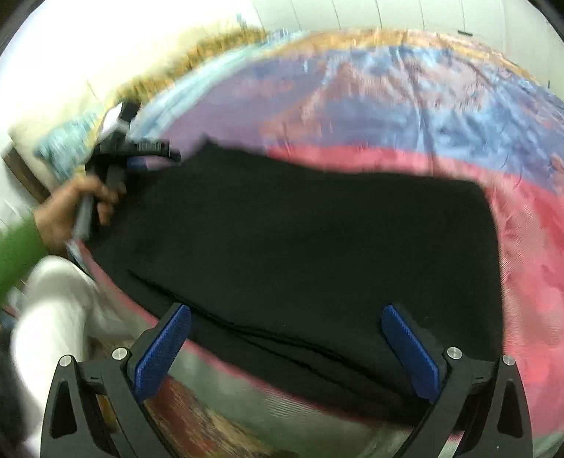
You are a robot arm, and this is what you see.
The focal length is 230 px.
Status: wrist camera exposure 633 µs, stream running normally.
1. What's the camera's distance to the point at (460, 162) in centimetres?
19.3 centimetres
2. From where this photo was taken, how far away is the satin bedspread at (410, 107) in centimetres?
27.9 centimetres
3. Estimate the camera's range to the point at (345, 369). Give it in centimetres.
9.2 centimetres
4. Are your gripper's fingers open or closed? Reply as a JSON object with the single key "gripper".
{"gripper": "open"}
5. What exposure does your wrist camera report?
633 µs
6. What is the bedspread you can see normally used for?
It is used to cover a bed and make it look tidy.
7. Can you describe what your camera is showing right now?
A piece of black fabric is spread out on a bed with a colourful bedspread, with my blue-padded fingers in front and a person's hand holding a black device at the left.
